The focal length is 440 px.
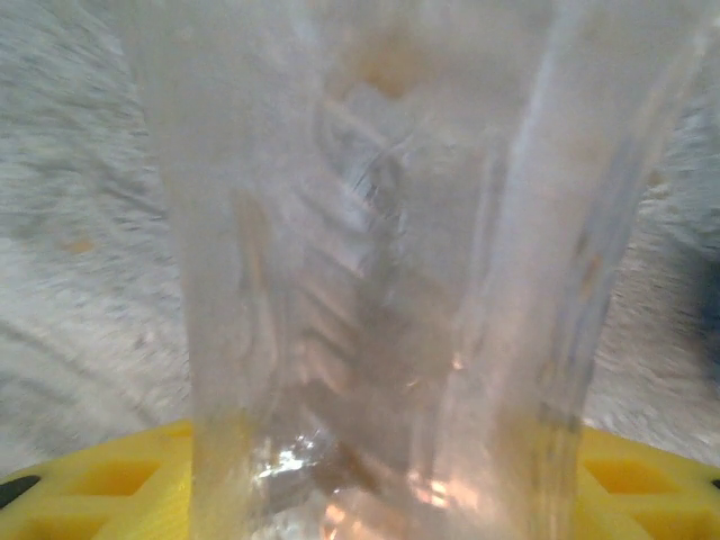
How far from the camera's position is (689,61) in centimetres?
12.0

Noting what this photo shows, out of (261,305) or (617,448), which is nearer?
(617,448)

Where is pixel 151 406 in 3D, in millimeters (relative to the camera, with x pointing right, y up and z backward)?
(-62, -39, -126)

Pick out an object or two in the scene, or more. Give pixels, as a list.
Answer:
- clear plastic bottle [383,281]

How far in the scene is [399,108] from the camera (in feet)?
0.39

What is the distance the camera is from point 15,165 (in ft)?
0.38

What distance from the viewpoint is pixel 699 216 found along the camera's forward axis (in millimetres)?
126

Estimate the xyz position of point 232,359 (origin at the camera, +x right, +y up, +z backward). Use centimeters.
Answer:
(-3.8, -2.5, -12.5)

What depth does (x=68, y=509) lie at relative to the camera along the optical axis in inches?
2.26

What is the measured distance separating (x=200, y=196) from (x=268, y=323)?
0.129 feet

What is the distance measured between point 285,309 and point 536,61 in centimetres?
9.6

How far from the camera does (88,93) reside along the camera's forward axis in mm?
113

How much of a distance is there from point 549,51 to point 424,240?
61 millimetres

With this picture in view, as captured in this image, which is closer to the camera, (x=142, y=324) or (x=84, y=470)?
(x=84, y=470)

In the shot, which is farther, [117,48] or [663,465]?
[117,48]

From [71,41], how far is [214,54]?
0.04 meters

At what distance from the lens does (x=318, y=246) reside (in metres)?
0.12

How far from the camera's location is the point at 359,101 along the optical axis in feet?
0.38
